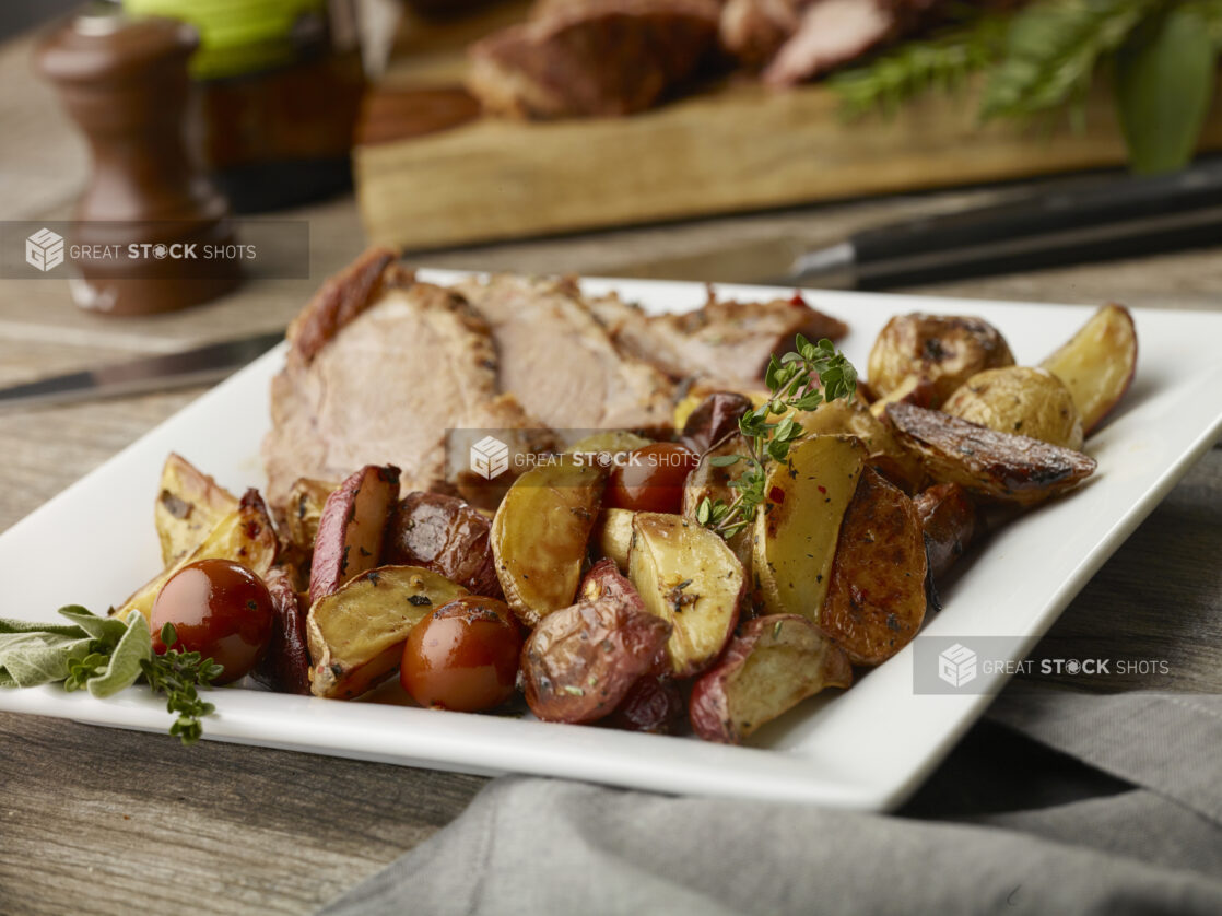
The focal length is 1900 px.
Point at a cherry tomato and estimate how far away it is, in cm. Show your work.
Position in the image: (215, 614)
Edge pixels: (165, 584), (267, 646)
Span in pixels = √((267 - 165)² + (646 - 584)²) = 119 px
Real span ≈ 3.0 cm
Distance from the camera = focal length · real span / span in pixels = 1900 · 3.0 / 119 = 47.9 cm
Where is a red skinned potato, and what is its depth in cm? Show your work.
Position in the image: (876, 573)
Edge pixels: (868, 664), (884, 480)
Span in pixels = √((884 - 868)² + (664 - 480)²) = 185 px
Real span ≈ 4.6 cm
Distance from the camera = focal length · real span / span in pixels = 1900 · 4.6 / 185 = 47.2 cm
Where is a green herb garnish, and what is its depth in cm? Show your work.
Position in the image: (777, 434)
Edge pixels: (712, 529), (831, 343)
Span in pixels = √((831 - 712)² + (529 - 343)²) = 221 px
Real span ≈ 5.6 cm
Distance from the camera = focal length · real span / span in pixels = 1900 · 5.6 / 221 = 48.1 cm
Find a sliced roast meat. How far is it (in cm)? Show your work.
Position in the image: (385, 388)
Edge pixels: (262, 445), (493, 344)
Span in pixels = √((493 - 262)² + (445 - 344)²) = 252 px
Real span ≈ 8.1 cm
Distance from the camera = focal length · real span / span in pixels = 1900 · 8.1 / 252 = 61.1 cm
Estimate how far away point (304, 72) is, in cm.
93.6
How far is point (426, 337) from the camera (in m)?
0.635
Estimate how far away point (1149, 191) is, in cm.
74.8
